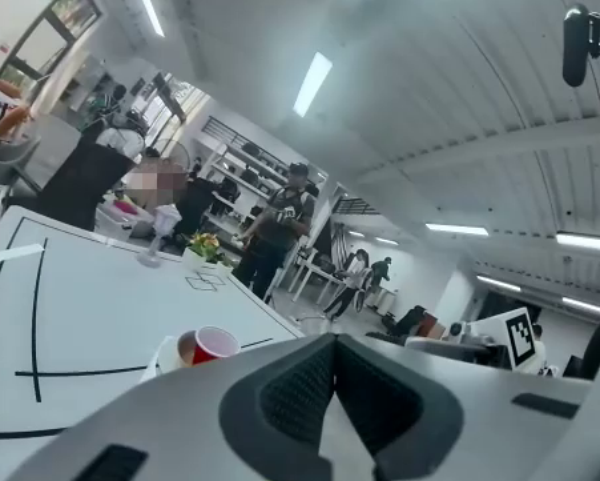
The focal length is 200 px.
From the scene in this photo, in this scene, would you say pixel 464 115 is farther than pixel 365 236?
No

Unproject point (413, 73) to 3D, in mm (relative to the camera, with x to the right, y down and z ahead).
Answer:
(993, -1568, 1358)

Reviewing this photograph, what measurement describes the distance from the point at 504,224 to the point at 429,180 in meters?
1.516

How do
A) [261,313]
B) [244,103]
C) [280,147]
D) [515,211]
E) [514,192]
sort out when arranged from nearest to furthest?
1. [261,313]
2. [514,192]
3. [515,211]
4. [244,103]
5. [280,147]

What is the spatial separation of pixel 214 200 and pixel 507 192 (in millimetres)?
4301

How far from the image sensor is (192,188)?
2894 mm

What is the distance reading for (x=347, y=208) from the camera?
4.884 m

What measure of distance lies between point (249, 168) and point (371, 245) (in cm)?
355.6

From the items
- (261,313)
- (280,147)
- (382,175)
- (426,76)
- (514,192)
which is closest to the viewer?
(261,313)

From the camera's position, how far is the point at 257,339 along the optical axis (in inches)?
20.40

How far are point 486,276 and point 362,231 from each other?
3565 mm

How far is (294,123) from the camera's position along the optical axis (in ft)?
10.697

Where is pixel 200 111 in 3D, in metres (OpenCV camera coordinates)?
(-2.323, -2.860, 3.942)

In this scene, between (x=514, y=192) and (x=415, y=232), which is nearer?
(x=514, y=192)

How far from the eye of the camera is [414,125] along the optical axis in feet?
6.379

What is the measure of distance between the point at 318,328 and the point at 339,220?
280.5 centimetres

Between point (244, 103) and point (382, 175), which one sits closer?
point (382, 175)

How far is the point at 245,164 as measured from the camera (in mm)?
3619

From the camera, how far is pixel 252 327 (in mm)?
565

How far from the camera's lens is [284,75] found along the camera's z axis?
229.1cm

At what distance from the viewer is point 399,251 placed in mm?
4838

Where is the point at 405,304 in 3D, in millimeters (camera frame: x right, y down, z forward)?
(2556, 1607, 4417)

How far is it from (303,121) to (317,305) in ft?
11.302
